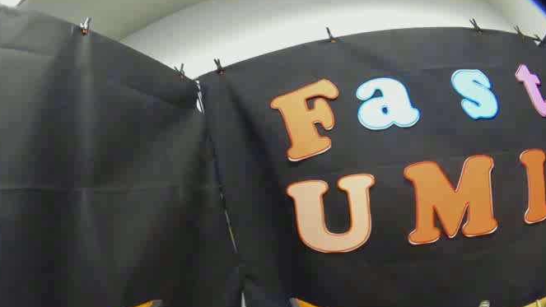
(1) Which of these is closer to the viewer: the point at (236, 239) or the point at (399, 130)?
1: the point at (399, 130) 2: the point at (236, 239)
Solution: 1
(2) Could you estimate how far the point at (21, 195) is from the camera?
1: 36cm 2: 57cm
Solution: 1
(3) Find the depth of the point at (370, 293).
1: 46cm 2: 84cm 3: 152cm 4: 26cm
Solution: 2
